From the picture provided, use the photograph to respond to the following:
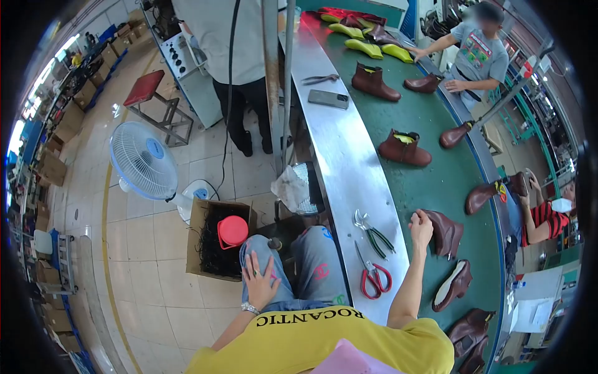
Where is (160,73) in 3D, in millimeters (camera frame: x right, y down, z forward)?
(-956, -791, 866)

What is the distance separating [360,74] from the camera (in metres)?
0.72

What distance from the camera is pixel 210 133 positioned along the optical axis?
1.53 metres

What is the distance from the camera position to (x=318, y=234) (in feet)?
1.89

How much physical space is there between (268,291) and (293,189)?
1.667ft

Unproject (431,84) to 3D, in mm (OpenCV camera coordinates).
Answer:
(778, -614, 802)

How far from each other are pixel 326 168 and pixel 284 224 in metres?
0.78

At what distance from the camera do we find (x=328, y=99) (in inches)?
29.07

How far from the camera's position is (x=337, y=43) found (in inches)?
38.74

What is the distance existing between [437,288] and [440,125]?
2.649 feet

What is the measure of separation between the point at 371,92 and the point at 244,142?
3.063 ft

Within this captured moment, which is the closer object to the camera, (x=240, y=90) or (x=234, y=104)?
(x=240, y=90)

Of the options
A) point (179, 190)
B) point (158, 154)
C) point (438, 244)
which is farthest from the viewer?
point (179, 190)

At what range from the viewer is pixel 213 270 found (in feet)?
3.33

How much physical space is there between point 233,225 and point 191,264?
14.99 inches

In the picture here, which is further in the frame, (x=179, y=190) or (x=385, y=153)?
(x=179, y=190)

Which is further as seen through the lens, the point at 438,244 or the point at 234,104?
the point at 234,104

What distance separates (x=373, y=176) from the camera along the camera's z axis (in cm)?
64.1

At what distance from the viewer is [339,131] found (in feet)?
2.26

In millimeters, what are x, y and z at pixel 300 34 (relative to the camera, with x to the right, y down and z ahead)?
(5, -1020, 954)

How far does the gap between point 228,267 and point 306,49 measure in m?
1.37

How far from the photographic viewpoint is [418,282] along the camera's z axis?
374 millimetres

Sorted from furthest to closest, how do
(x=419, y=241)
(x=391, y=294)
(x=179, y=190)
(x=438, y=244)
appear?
(x=179, y=190) > (x=438, y=244) > (x=391, y=294) > (x=419, y=241)
